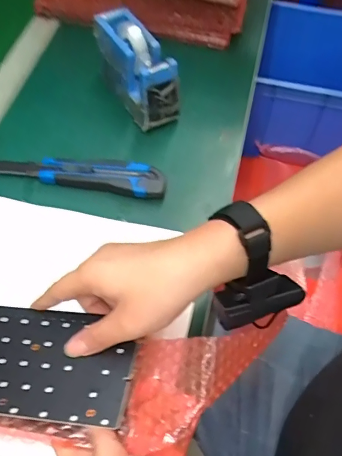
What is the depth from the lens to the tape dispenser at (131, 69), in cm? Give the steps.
Edge pixels: (102, 12), (174, 121)
Real size across the line of sight ≈ 15.9 cm
Apparent size = sqrt((174 - 102)^2 + (121 - 12)^2) = 131 px
Focal length ≈ 420 px
Distance from the camera = focal length * real size / apparent size = 420 * 15.9 / 131 = 51.0 cm
